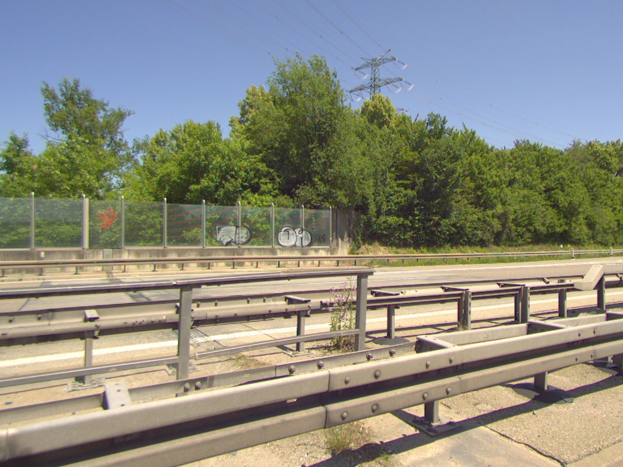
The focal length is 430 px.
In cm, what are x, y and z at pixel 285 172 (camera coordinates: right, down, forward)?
(-170, -396, 2926)

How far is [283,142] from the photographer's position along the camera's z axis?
30.0 m

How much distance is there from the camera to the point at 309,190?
2812 centimetres

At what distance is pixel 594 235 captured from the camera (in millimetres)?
55909

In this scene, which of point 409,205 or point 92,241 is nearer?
point 92,241

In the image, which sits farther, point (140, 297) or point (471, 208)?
point (471, 208)

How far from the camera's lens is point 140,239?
89.1 feet

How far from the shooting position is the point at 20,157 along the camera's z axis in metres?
23.2

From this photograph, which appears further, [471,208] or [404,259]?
[471,208]

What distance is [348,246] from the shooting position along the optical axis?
32198mm

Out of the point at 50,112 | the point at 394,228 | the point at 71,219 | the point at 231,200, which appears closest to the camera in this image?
the point at 71,219

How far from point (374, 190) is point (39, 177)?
2202cm

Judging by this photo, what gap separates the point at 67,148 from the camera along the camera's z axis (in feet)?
79.6

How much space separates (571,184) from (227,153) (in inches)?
1656

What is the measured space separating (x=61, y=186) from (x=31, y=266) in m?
5.89

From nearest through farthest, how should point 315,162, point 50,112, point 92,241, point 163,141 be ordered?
point 92,241 → point 315,162 → point 50,112 → point 163,141

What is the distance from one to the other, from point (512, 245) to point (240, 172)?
2953 centimetres

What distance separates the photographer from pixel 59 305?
9783 millimetres

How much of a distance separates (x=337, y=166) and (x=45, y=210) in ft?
53.1

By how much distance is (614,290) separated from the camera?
11.3 m

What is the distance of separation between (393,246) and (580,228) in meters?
32.6

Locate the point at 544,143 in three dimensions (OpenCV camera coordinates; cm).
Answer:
(2790, -1037, 5048)

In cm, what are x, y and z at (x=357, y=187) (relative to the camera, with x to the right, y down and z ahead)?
(330, -311, 3066)
